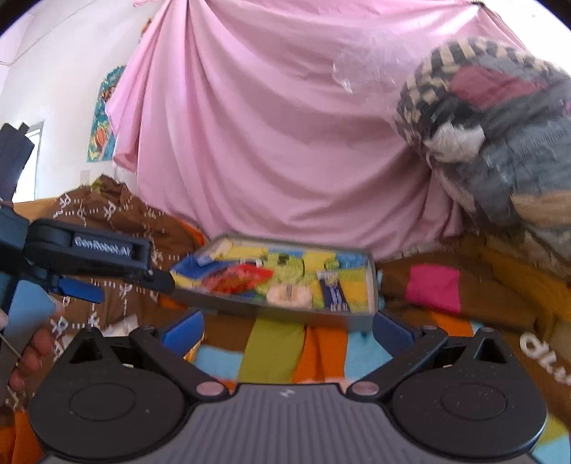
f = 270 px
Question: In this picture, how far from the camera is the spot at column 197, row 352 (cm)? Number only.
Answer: 33.5

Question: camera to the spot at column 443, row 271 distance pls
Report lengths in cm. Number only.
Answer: 35.2

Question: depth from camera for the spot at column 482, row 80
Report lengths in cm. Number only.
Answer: 26.4

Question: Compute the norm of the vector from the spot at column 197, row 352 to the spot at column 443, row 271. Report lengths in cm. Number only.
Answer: 37.9

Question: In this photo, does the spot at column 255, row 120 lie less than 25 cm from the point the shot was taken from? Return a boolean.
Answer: False

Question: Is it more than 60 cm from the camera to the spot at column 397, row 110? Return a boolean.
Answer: False

